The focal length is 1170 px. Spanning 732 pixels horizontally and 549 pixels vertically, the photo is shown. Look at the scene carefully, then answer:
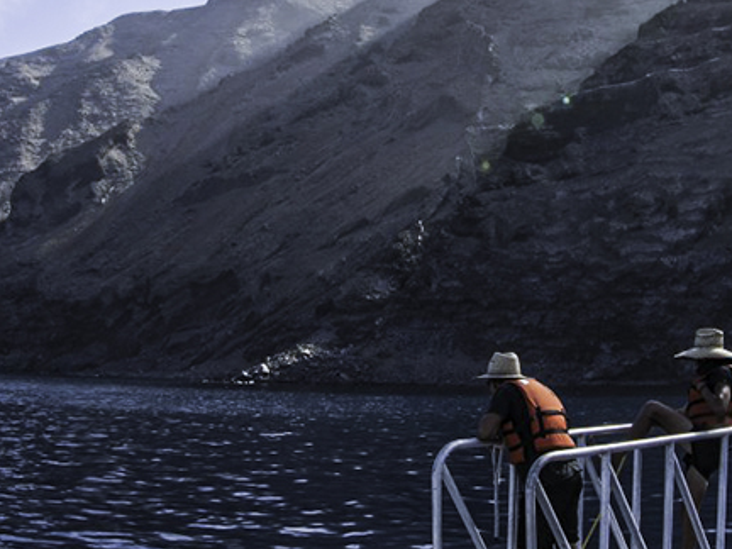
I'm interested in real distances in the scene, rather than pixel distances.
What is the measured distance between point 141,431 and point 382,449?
13.4m

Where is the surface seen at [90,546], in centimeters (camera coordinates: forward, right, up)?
(2460, -563, -557)

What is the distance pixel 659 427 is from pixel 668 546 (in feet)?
3.52

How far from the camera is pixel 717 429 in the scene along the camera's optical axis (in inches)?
385

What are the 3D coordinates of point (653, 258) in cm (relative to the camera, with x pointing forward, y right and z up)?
(7502, 1863, 106)

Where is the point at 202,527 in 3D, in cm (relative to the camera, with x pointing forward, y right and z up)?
(2640, -360, -560)

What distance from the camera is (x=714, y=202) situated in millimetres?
74573

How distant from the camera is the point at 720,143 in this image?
7821 cm

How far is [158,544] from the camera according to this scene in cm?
2460

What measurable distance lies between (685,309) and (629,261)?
5016mm

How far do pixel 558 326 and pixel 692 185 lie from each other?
1279cm

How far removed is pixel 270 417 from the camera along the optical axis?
54056 mm

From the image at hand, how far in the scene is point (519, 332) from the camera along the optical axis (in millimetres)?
78219

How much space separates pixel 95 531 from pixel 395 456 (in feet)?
44.1

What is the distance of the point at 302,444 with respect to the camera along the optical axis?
139 ft

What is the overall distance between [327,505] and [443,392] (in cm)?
4269

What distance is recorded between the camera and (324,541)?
24.1 m

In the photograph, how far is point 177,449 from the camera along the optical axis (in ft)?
138
